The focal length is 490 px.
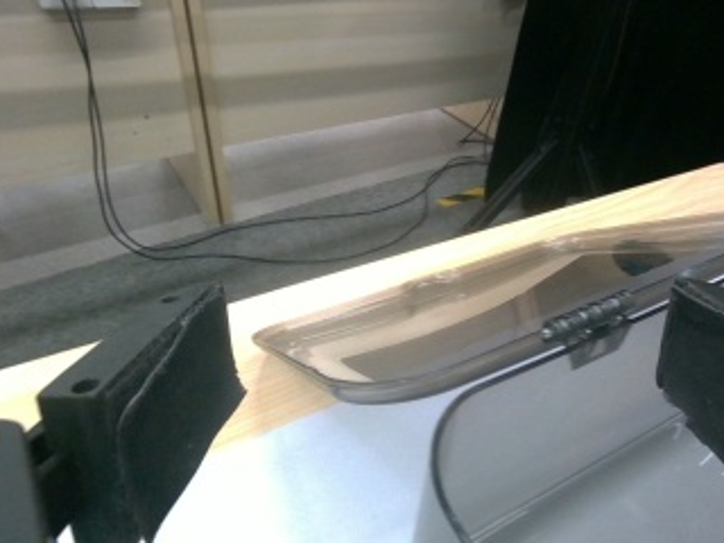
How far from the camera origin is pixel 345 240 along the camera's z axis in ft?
4.717

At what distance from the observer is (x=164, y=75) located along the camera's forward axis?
113.1cm

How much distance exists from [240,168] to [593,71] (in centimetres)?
112.9

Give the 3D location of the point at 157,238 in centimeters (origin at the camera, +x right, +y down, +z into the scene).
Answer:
(-56.3, -9.1, 139.8)

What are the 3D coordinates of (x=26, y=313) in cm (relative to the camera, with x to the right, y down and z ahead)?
(-76.6, 9.6, 117.3)

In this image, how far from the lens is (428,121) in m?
2.040

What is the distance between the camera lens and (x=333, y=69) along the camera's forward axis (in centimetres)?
132.2

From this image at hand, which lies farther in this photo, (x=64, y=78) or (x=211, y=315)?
(x=64, y=78)

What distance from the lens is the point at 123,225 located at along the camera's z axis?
1.433 m

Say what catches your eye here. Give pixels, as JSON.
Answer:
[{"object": "lid", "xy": [505, 306]}]

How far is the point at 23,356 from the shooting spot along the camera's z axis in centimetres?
108.5

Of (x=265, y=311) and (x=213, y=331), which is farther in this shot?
(x=265, y=311)

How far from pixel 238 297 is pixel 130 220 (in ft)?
1.535

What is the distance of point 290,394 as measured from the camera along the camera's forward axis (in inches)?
8.66

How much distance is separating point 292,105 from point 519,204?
717mm

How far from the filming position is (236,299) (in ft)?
4.034

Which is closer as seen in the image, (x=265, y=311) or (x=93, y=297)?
(x=265, y=311)

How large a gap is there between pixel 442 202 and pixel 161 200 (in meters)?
0.875
